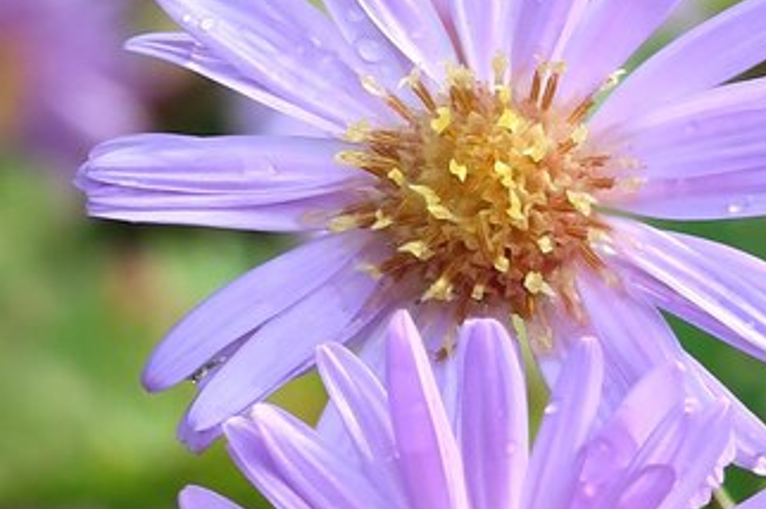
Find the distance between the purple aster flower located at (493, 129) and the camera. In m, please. about 0.131 m
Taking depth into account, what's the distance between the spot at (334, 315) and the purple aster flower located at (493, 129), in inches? about 0.5 in
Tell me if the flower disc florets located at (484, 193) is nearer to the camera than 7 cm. no
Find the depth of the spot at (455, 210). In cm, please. about 13.1 cm
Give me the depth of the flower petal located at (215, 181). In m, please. about 0.124 m
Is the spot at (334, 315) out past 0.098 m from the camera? yes
